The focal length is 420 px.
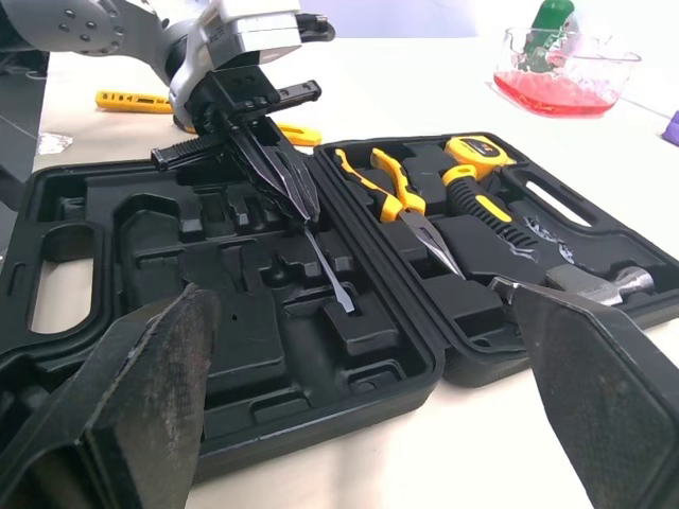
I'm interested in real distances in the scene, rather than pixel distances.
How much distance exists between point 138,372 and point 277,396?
133 mm

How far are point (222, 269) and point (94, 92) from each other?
348mm

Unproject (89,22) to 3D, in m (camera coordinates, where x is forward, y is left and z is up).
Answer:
(0.277, 0.167, 0.157)

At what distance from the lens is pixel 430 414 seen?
0.19 metres

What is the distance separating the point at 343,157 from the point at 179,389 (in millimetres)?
278

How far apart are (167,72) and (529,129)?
1.341 feet

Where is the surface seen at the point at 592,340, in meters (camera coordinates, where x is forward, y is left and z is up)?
(0.070, -0.043, -0.014)

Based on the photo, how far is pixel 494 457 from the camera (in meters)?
0.18

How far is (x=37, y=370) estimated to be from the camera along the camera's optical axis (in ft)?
0.57

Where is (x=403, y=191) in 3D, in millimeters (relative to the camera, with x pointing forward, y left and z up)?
(299, -46, 47)

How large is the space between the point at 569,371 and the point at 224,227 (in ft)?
0.76

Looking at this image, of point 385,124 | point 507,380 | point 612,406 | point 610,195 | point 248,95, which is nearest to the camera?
point 612,406

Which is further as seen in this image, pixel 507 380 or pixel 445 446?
pixel 507 380

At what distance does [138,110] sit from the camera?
42.3cm

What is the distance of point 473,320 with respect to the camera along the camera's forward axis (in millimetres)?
217

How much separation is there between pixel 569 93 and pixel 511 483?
0.53 metres

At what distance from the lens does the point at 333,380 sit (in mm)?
193

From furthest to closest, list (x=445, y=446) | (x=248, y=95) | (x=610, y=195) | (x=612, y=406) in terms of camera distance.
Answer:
(x=610, y=195), (x=248, y=95), (x=445, y=446), (x=612, y=406)

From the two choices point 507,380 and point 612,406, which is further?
point 507,380

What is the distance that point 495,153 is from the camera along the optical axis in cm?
35.9

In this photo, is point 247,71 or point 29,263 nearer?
point 29,263

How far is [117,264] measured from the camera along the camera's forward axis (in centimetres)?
22.6

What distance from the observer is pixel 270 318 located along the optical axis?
206mm
